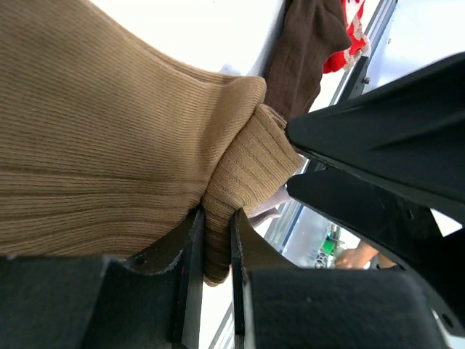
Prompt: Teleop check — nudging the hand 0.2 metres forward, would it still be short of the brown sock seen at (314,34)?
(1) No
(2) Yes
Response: 1

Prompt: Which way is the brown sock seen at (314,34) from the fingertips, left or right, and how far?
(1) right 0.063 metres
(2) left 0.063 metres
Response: 1

